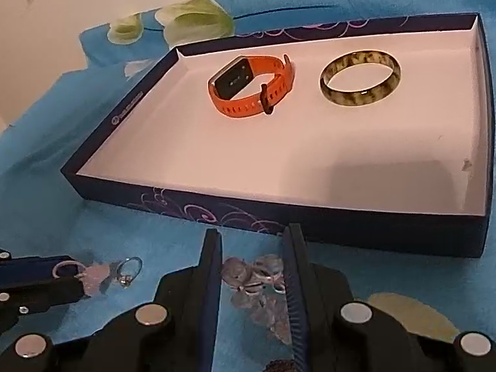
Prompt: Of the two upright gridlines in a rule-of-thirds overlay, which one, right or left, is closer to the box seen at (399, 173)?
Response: right

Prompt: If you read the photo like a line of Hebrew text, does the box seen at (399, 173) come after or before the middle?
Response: before

